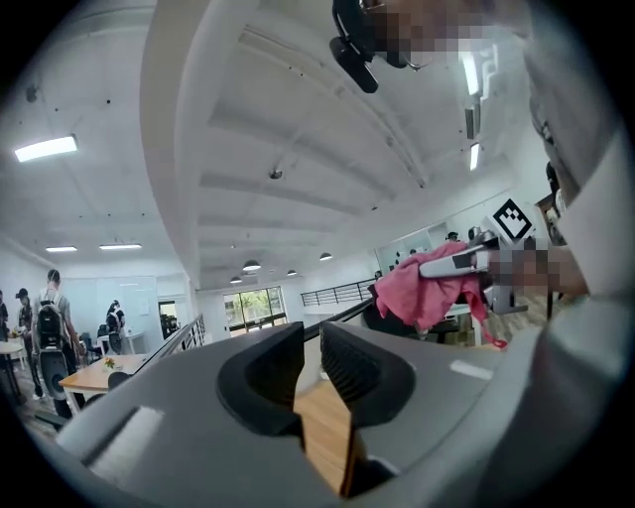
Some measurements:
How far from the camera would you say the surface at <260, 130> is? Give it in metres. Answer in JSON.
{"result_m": 1.90}

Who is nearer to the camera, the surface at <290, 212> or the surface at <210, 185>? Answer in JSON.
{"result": "surface at <210, 185>"}

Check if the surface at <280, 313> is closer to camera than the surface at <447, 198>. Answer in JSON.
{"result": false}

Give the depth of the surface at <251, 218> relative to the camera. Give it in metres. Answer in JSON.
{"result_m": 4.34}

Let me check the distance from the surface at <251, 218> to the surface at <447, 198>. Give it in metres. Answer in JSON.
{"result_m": 6.45}

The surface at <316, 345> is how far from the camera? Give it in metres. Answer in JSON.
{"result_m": 0.74}

